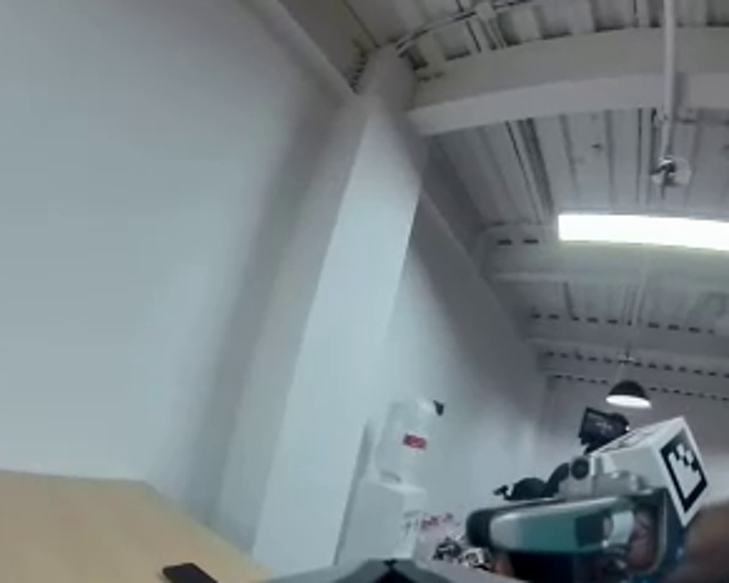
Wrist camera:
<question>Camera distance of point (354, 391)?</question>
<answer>About 156.4 centimeters</answer>
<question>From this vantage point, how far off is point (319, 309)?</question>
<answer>About 141.9 centimeters</answer>
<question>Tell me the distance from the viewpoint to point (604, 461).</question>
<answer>About 24.3 centimeters</answer>
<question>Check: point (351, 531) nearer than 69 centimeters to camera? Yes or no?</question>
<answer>No</answer>
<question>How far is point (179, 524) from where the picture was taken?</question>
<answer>About 77.6 centimeters</answer>
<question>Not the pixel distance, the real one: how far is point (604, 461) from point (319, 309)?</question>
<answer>About 123.1 centimeters</answer>
